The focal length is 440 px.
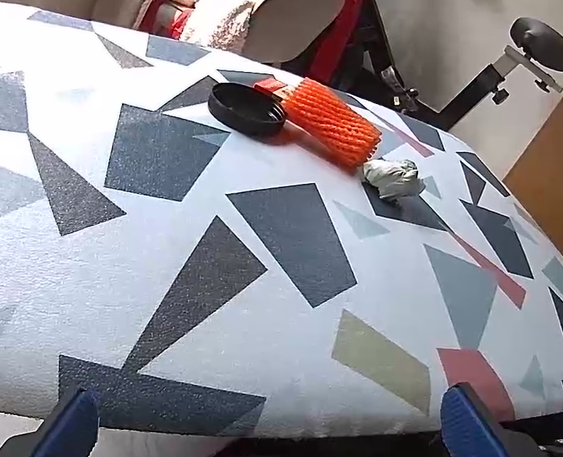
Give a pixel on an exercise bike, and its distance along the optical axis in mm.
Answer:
(484, 76), 1140 mm

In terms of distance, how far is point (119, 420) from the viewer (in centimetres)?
20.5

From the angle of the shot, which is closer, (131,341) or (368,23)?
(131,341)

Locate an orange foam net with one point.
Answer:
[328, 124]

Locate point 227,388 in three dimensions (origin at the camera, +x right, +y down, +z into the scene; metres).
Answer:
(-0.031, 0.091, 0.239)

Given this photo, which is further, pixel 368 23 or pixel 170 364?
pixel 368 23

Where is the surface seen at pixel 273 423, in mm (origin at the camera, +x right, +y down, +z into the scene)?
(-4, 114, 240)

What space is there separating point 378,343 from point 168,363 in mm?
158

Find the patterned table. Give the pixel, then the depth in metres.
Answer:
[128,253], 0.282 metres

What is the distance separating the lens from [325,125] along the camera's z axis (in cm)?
48.2

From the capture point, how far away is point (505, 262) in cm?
50.9

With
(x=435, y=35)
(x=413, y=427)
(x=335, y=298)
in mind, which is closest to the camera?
(x=413, y=427)

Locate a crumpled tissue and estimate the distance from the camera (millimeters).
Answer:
(392, 178), 465 millimeters

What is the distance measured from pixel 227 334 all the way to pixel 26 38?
18.78 inches

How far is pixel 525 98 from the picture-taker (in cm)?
127.7

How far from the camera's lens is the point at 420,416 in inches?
11.16

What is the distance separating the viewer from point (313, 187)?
0.444 m

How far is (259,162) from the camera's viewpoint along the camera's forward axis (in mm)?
440

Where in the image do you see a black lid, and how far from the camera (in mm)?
(247, 110), 496 mm

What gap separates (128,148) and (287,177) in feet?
0.521

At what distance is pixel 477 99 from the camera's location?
1173mm

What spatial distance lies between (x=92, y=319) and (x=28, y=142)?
188mm
